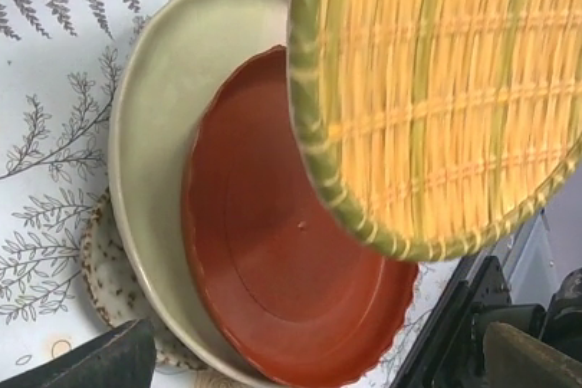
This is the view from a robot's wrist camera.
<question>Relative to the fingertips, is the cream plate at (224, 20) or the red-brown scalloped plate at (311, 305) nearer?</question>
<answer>It would be the red-brown scalloped plate.</answer>
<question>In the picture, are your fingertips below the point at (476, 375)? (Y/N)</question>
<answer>N.</answer>
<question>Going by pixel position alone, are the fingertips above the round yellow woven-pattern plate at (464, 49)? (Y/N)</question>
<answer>N.</answer>
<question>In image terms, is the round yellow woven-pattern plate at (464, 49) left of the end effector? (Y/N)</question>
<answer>N.</answer>
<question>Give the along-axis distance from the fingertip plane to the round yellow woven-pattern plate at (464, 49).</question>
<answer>The round yellow woven-pattern plate at (464, 49): 10.7 cm.</answer>
